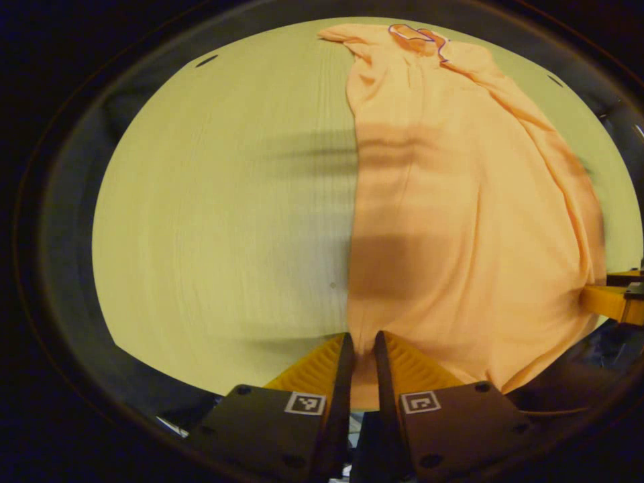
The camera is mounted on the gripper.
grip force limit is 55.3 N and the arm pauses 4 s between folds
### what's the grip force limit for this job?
the grip force limit is 55.3 N.

### What distance is the tabletop @ 222,215 from the camera at? Use centimeters.
around 16.0cm

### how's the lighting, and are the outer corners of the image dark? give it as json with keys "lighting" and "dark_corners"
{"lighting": "warm, with soft shadows", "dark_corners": true}

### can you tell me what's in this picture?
a wide-angle view from a gripper shows an orange garment spread over a pale table, with yellow gripper fingers at the bottom and another yellow gripper part at the right edge.

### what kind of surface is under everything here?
a pale yellowish tabletop

